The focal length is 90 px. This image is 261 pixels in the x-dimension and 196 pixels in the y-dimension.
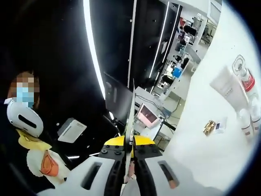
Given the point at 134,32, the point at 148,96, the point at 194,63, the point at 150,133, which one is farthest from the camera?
the point at 148,96

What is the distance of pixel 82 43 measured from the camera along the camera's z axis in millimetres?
1471

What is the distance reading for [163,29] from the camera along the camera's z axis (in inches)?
129.23

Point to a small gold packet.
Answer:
[210,127]

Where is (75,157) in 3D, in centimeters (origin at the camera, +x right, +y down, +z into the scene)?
(-305.5, 337.9, 331.3)

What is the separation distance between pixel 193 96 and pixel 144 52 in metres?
3.703

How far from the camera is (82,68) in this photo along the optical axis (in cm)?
188.2

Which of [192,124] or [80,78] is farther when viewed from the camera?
[80,78]

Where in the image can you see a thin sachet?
(131, 110)

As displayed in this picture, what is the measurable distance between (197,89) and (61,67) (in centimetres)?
232.9

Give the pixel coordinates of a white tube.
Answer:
[228,87]

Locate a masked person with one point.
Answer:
(25, 94)

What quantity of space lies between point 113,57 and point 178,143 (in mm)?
2817

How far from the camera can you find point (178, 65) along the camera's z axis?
100.82 inches

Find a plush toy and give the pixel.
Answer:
(41, 159)

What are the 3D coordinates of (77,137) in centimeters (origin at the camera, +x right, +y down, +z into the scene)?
(-194.8, 146.0, 256.2)

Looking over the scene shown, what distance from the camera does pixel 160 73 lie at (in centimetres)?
547.7

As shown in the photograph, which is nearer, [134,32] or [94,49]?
[94,49]

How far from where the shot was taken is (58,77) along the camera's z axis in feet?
4.676

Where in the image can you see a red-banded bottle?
[246,77]

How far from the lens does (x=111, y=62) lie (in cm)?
263.7

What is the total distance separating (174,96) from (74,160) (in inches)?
246.47

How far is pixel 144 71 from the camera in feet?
15.568
